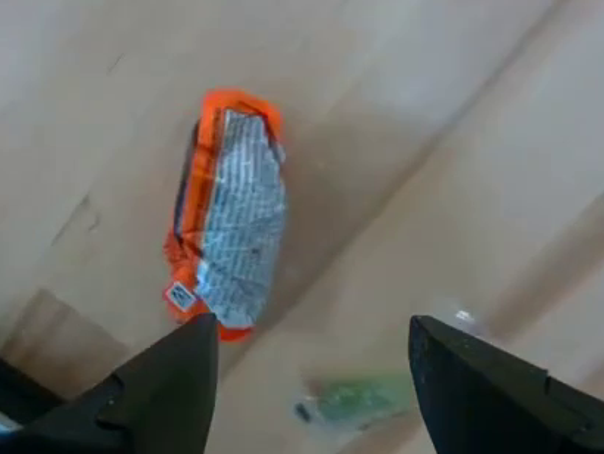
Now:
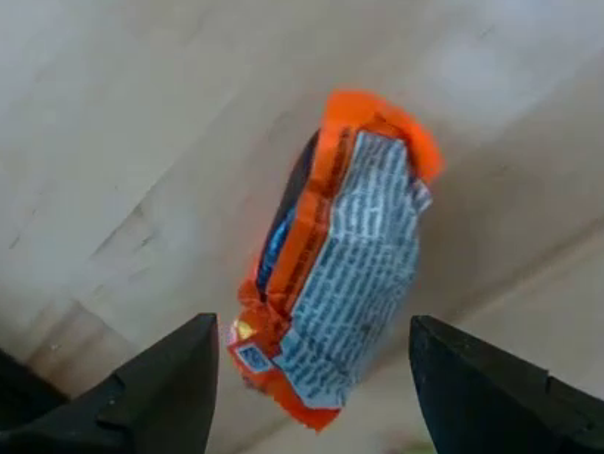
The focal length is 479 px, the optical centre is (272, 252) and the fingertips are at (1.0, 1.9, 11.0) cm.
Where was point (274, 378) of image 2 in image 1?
[198, 309]
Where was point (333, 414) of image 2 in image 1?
[246, 332]
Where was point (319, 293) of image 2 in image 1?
[216, 225]
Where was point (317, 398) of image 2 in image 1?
[230, 318]
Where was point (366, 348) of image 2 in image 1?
[261, 270]
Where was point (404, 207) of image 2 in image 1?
[269, 161]
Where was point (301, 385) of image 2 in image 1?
[216, 307]
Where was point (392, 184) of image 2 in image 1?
[258, 147]
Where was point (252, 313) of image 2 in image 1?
[174, 257]
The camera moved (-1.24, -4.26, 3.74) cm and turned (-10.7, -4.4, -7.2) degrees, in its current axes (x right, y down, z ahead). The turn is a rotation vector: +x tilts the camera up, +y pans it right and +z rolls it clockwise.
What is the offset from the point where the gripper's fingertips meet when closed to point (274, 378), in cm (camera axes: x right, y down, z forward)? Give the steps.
Match in image 1: (198, 309)
Lens distortion: small
Corrected for the turn = (198, 309) rotated by (10.7, 4.4, 7.2) degrees = (235, 212)
Disparity in y = 212 - 378 = -166 px
Pixels from centre = 212 - 252 = -40 px
Depth = (focal length · move down - pixels from centre · move ahead) / disparity = (479 · (-4.26) - (-40) · 3.74) / (-166) = (-2040.54 - (-149.6)) / (-166) = -1890.94 / (-166) = 11.4 cm
Right of the camera = (x - centre x) · depth / focal length = (274 - 272) · 11.4 / 479 = 0.0 cm
Down from the camera = (y - centre y) · depth / focal length = (378 - 252) · 11.4 / 479 = 3.0 cm
From the fingertips = (right, down, depth) - fingertips = (0.0, 3.0, 11.4) - (1.0, 1.9, 11.0) = (-1.0, 1.1, 0.4) cm
Would the fingertips close on that exact spot? maybe
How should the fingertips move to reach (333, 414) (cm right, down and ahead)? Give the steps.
Match in image 1: (246, 332)
Lens distortion: small
Corrected for the turn = (246, 332) rotated by (10.7, 4.4, 7.2) degrees = (279, 240)
Disparity in y = 240 - 414 = -174 px
Pixels from centre = 240 - 252 = -12 px
Depth = (focal length · move down - pixels from centre · move ahead) / disparity = (479 · (-4.26) - (-12) · 3.74) / (-174) = (-2040.54 - (-44.88)) / (-174) = -1995.66 / (-174) = 11.5 cm
Right of the camera = (x - centre x) · depth / focal length = (333 - 272) · 11.5 / 479 = 1.5 cm
Down from the camera = (y - centre y) · depth / focal length = (414 - 252) · 11.5 / 479 = 3.9 cm
From the fingertips = (right, down, depth) - fingertips = (1.5, 3.9, 11.5) - (1.0, 1.9, 11.0) = (0.5, 2.0, 0.5) cm
Would the fingertips close on that exact spot? no
